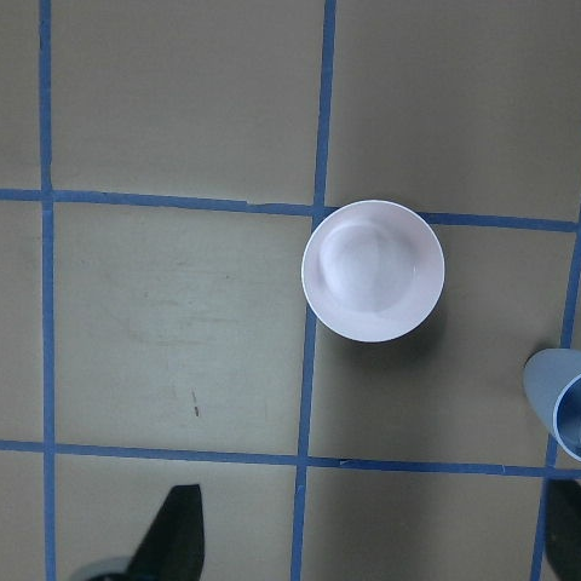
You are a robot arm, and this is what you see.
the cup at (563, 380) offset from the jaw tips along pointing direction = 27.3 centimeters
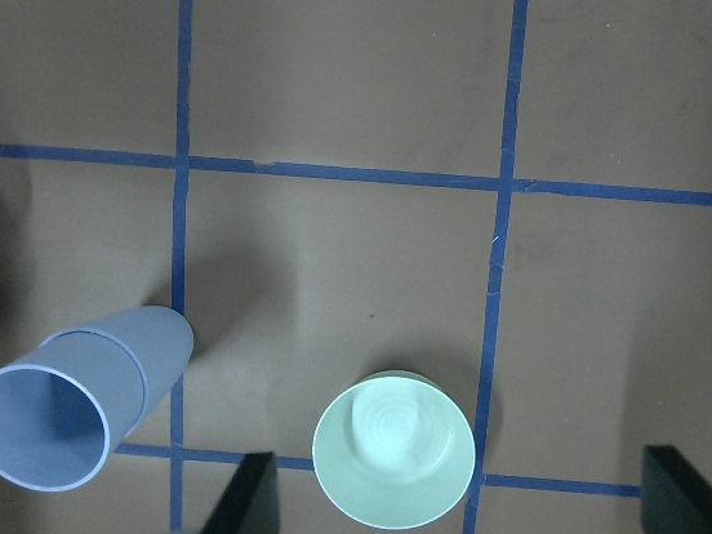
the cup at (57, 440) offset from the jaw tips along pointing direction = 19.8 centimeters
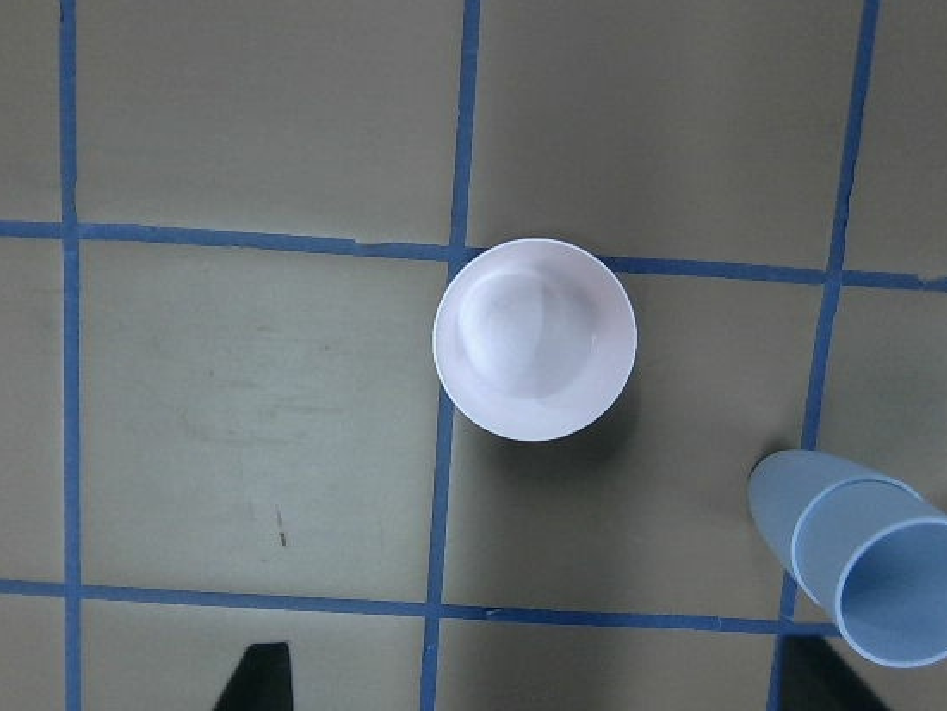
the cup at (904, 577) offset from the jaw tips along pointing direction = 25.8 centimeters
